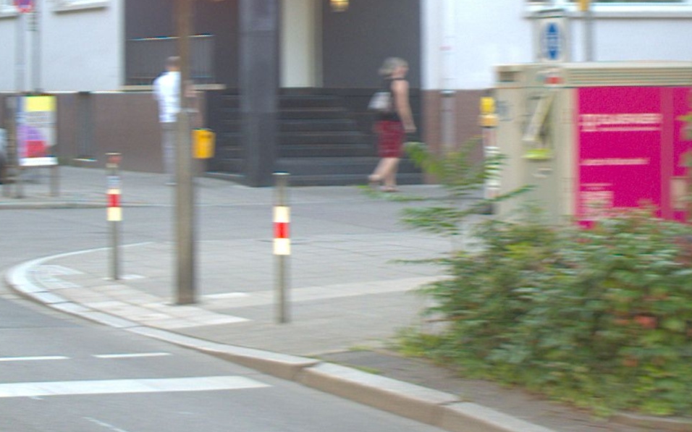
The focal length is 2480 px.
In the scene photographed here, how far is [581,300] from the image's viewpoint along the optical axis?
11797mm

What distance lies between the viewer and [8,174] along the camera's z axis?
31.8m

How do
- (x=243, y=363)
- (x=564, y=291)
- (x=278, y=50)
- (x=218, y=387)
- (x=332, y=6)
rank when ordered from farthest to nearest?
(x=332, y=6)
(x=278, y=50)
(x=243, y=363)
(x=218, y=387)
(x=564, y=291)

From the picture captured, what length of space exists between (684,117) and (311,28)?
2429cm

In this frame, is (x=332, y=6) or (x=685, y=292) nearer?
(x=685, y=292)

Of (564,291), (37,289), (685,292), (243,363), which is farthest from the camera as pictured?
(37,289)

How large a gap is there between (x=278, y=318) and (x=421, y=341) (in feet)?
7.38

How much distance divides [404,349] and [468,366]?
1.17 metres

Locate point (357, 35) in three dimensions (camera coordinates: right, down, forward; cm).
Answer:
(18, -262, 3621)

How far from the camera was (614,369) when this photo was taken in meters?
11.5

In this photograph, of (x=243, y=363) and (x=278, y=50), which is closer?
(x=243, y=363)

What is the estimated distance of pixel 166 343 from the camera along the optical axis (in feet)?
49.9

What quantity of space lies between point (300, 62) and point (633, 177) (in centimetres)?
2462

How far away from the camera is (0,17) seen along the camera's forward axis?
4515 cm

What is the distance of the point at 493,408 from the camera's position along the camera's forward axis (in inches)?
466

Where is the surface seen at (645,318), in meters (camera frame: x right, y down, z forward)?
(1.33, 0.45, 11.15)

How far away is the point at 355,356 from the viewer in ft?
45.0

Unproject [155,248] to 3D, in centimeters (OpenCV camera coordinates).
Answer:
(-167, 28, 2172)

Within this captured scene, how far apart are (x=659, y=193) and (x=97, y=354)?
3.44 meters

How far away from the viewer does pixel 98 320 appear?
16748mm

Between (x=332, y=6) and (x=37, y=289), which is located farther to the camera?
(x=332, y=6)

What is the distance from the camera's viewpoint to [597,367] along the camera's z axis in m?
11.6

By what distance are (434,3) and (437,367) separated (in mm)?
20890
